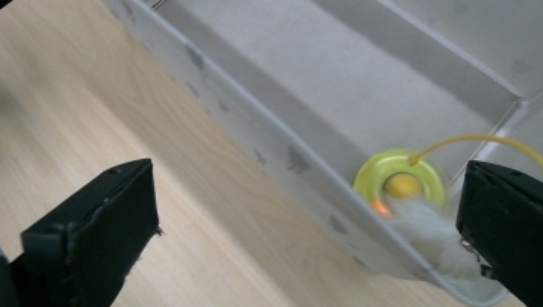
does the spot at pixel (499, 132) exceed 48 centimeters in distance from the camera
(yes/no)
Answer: no
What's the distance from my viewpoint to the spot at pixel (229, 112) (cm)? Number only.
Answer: 25.3
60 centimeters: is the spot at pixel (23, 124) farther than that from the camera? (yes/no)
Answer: no
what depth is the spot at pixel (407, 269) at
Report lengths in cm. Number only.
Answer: 19.2
